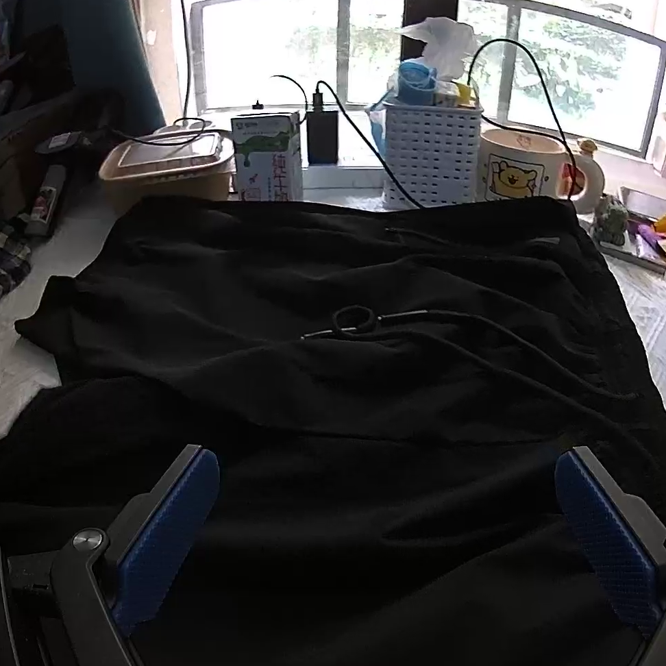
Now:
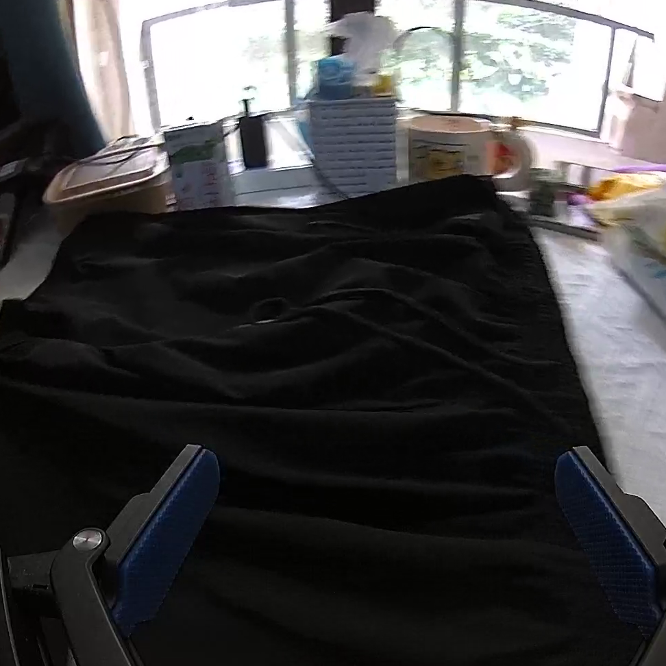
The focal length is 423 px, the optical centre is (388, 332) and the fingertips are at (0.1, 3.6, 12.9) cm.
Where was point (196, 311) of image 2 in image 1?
[271, 310]
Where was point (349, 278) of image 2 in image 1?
[437, 295]
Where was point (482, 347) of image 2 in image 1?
[571, 378]
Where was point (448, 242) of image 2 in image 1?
[531, 266]
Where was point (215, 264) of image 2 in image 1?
[288, 262]
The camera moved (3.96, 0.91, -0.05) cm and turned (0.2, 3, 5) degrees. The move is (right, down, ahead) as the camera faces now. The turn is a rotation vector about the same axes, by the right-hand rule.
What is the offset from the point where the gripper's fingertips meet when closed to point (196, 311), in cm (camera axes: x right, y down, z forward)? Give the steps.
Same point in image 1: (271, 310)
Lens distortion: too large to triangulate
Depth ≈ 28.1 cm
Right of the camera ≈ -13.7 cm
Down from the camera ≈ -1.5 cm
From the fingertips = (right, down, depth) - fingertips = (-13.7, -1.5, 28.1) - (0.1, 3.6, 12.9) = (-13.8, -5.1, 15.2) cm
Would the fingertips close on that exact spot? no
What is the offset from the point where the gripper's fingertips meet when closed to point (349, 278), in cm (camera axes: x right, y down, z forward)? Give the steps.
Same point in image 1: (437, 295)
Lens distortion: small
Corrected for the turn = (437, 295) rotated by (-0.2, -3, -5) degrees = (411, 294)
Disparity in x = 411 - 349 = 62 px
Pixels from centre = 411 - 388 = 23 px
Depth = (focal length * move right - pixels from centre * move ahead) / disparity = (423 * 3.96 - 23 * (-0.05)) / 62 = (1675.08 - (-1.15)) / 62 = 1676.23 / 62 = 27.0 cm
Right of the camera = (x - centre x) * depth / focal length = (349 - 388) * 27.0 / 423 = -2.5 cm
Down from the camera = (y - centre y) * depth / focal length = (278 - 332) * 27.0 / 423 = -3.4 cm
From the fingertips = (right, down, depth) - fingertips = (-2.5, -3.4, 27.0) - (0.1, 3.6, 12.9) = (-2.6, -7.0, 14.1) cm
Would the fingertips close on that exact spot? no
